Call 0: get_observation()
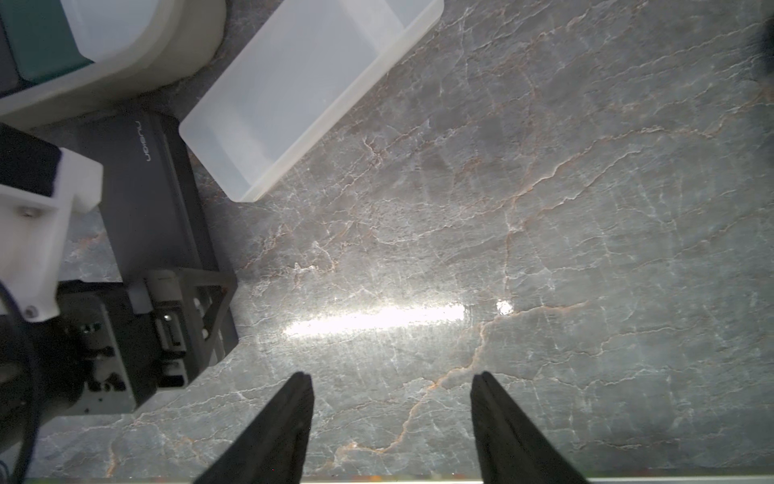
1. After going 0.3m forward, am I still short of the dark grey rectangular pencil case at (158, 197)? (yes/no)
no
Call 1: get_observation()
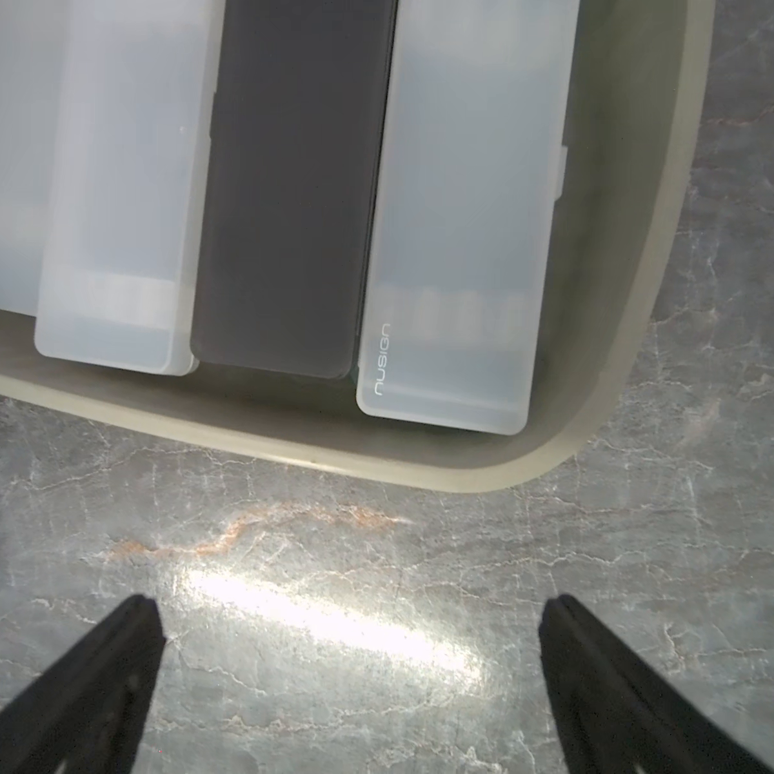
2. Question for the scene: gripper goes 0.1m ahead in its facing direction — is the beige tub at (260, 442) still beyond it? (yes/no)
no
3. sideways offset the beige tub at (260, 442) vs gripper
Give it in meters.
0.033 to the left
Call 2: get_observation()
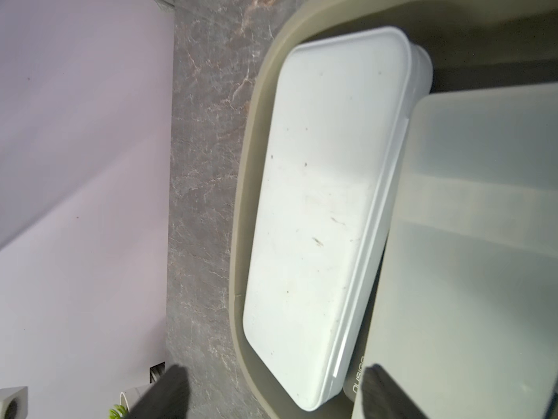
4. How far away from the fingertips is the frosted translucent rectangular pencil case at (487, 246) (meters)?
0.097
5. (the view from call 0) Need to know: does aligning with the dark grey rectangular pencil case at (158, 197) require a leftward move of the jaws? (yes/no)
yes
